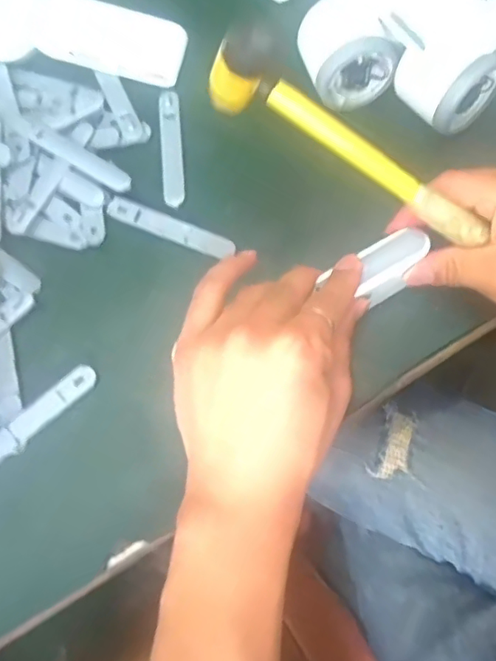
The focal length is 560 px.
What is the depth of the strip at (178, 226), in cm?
38.6
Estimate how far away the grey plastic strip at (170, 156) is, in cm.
41.1
